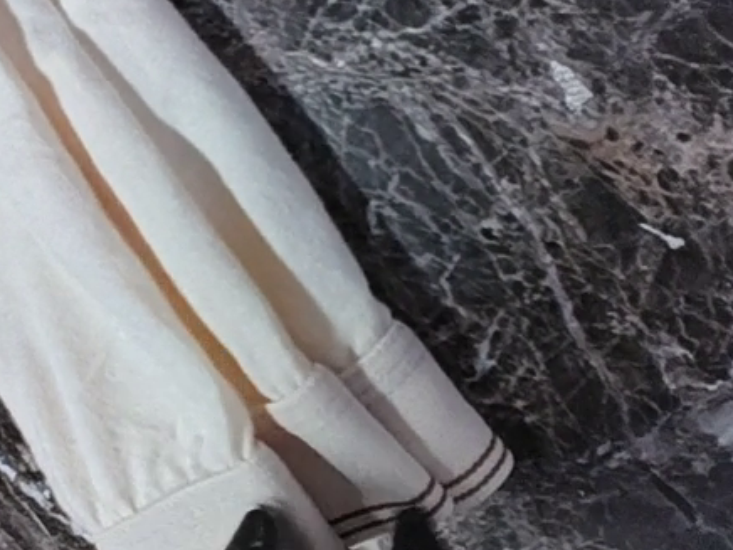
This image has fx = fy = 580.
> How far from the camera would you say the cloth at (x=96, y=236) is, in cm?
About 9.2 centimeters.
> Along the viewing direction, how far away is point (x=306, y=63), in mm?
95 millimeters from the camera.
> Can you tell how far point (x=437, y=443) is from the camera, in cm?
That's 9.8 centimeters.
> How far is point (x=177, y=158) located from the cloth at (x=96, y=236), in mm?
Just about 20 millimeters.
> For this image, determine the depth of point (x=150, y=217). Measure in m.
About 0.090 meters.
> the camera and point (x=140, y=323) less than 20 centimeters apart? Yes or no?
yes
